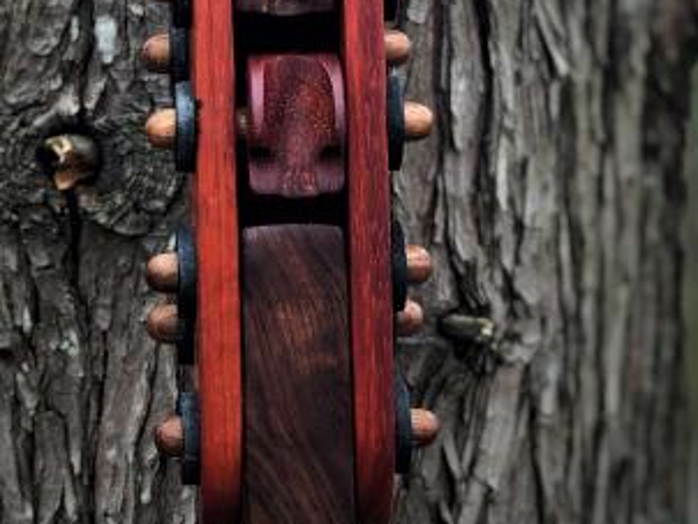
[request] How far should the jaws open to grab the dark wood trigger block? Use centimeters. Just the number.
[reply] 2.8
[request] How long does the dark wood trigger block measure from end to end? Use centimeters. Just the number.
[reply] 4.1
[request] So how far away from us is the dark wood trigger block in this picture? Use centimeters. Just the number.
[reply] 54.2
